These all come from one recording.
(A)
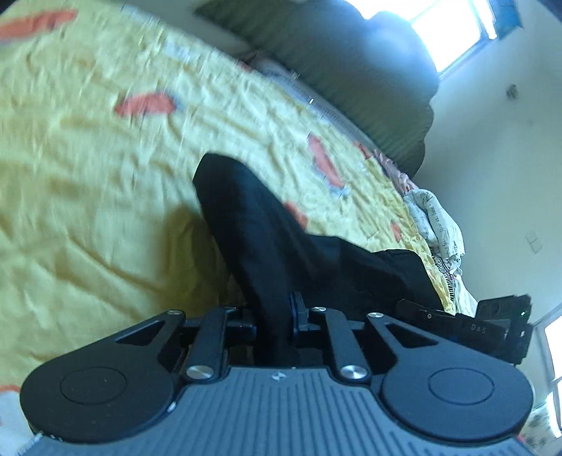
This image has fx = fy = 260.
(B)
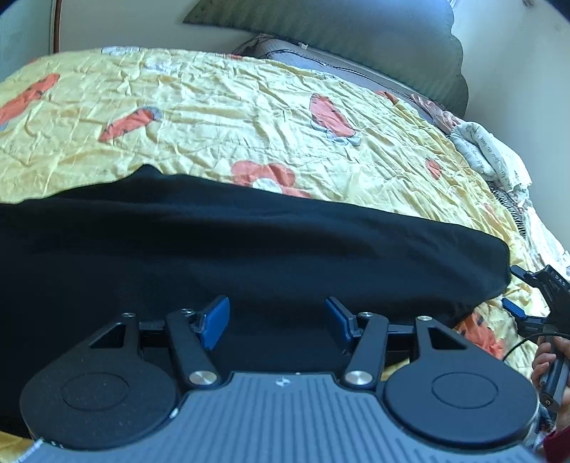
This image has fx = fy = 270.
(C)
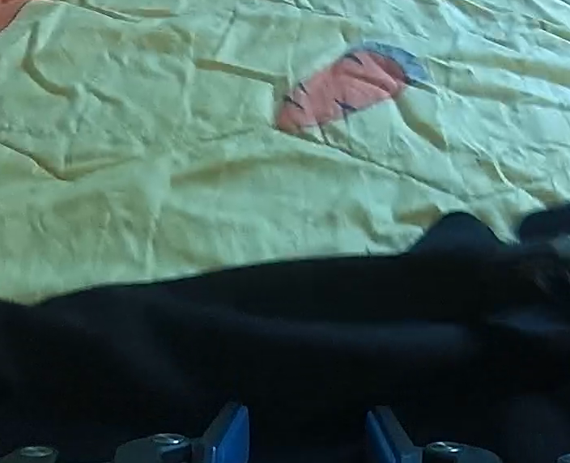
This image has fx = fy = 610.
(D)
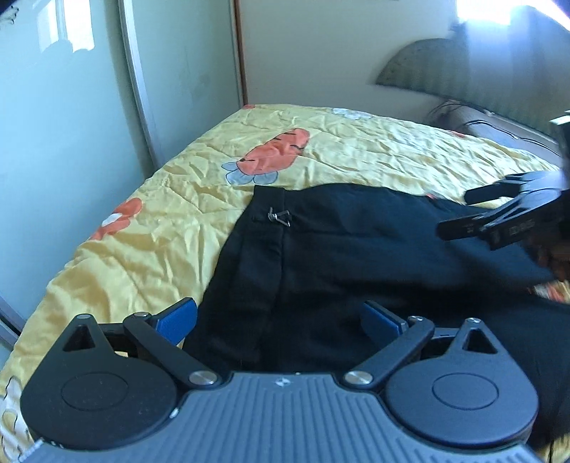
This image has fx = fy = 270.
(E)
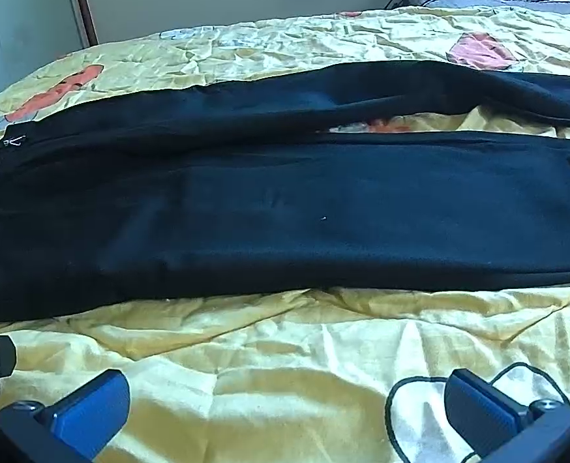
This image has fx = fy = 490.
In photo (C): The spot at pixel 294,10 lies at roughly 14.4 inches from the camera.
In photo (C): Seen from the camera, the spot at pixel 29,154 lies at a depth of 9.9 inches.
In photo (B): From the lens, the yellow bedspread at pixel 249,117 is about 14.4 inches away.
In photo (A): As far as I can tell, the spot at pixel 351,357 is 2.6 inches from the camera.
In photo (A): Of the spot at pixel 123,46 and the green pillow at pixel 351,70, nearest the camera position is the spot at pixel 123,46.
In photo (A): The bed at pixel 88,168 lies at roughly 5.7 inches from the camera.
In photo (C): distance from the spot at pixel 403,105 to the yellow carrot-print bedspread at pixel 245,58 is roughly 3.5 inches
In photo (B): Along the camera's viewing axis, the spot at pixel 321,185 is 12.5 inches out.
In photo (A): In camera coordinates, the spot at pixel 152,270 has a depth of 5.8 inches.
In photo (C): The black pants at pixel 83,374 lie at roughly 6.0 inches from the camera.
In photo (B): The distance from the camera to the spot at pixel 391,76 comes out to 53.7 inches.
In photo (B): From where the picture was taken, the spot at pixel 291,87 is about 20.5 inches away.
